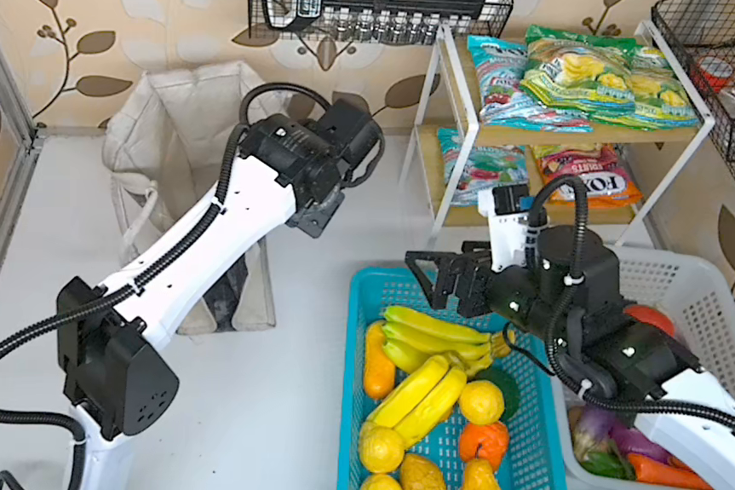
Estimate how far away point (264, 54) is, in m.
1.128
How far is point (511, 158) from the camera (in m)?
0.939
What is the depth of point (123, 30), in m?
1.086
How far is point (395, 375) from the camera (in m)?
0.873
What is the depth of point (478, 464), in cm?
77.9
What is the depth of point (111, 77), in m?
1.162
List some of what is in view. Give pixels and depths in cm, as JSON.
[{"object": "green yellow tea packet", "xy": [566, 70], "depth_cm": 75.7}, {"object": "green pepper", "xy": [608, 462], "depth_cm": 77.5}, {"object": "green yellow packet", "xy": [661, 99], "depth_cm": 76.2}]
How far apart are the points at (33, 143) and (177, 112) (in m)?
0.433
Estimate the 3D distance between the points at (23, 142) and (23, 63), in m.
0.185
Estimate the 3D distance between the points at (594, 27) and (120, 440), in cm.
100.1
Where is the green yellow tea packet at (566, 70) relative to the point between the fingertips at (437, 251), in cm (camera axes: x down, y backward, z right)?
-22.0, 1.5, 15.3
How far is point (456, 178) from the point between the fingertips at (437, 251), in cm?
10.5
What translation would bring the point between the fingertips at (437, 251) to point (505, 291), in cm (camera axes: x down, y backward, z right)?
3.2, 11.2, 4.4
